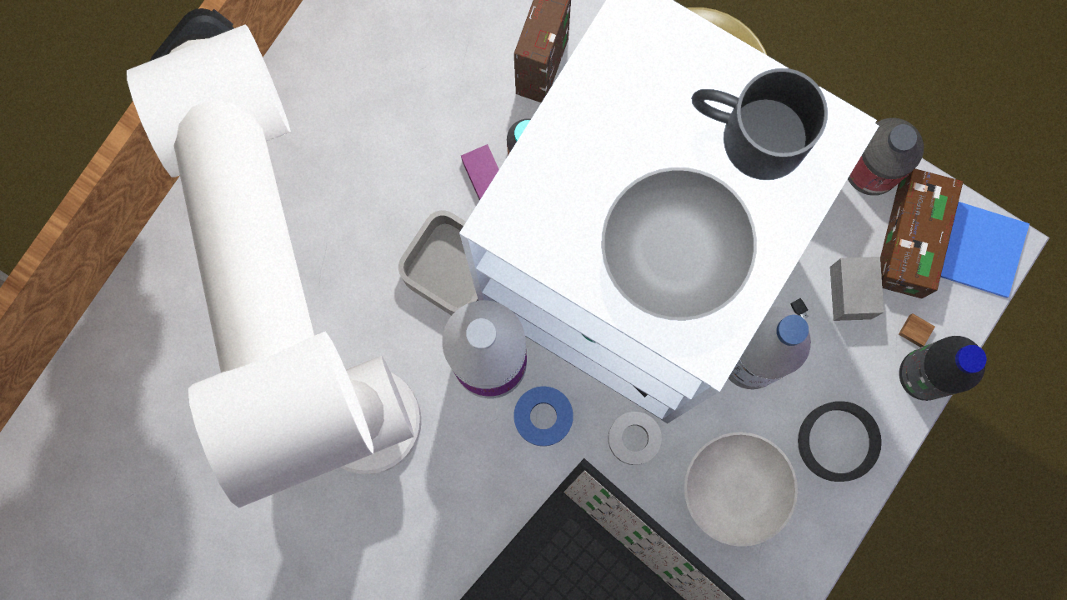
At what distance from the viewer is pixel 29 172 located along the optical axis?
2.74 metres

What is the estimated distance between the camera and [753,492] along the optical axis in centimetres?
179.7

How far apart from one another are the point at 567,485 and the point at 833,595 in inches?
42.03

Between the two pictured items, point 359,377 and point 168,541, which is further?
point 168,541

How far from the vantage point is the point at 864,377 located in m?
1.82

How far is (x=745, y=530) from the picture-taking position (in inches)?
70.22

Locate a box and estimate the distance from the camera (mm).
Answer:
(541, 47), 1697 mm

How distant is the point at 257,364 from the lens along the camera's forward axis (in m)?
1.08

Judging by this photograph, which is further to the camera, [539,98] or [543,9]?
[539,98]

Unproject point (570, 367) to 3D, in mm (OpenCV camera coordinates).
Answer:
(45, 82, 1821)

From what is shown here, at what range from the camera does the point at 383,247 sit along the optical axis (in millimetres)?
1841

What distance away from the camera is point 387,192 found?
1850 millimetres

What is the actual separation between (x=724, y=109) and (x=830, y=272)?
55.6 cm

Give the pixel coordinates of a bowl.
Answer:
[740, 489]

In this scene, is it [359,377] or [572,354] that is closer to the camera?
[359,377]

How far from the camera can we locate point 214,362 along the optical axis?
71.75 inches

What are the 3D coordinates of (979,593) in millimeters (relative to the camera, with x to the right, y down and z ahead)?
(779, 513, 2637)

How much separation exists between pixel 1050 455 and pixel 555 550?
1.26 m

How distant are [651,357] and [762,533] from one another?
1.327 feet
